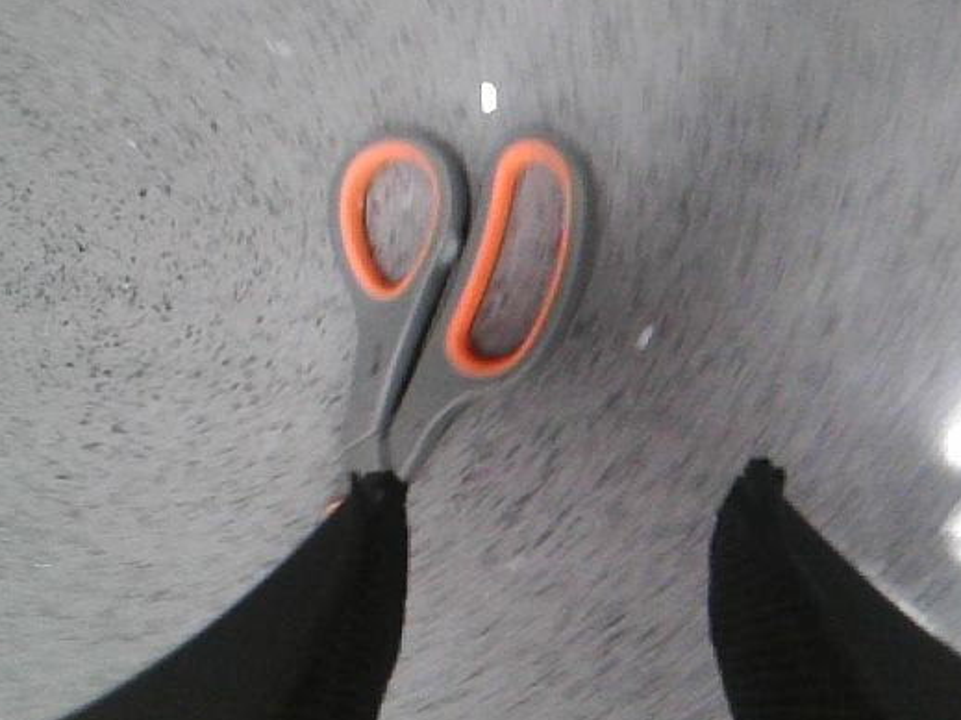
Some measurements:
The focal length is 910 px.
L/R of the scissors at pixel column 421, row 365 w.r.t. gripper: left
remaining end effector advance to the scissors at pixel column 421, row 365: 0.127m
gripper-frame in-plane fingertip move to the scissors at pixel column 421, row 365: left: 0.037m / down: 0.036m
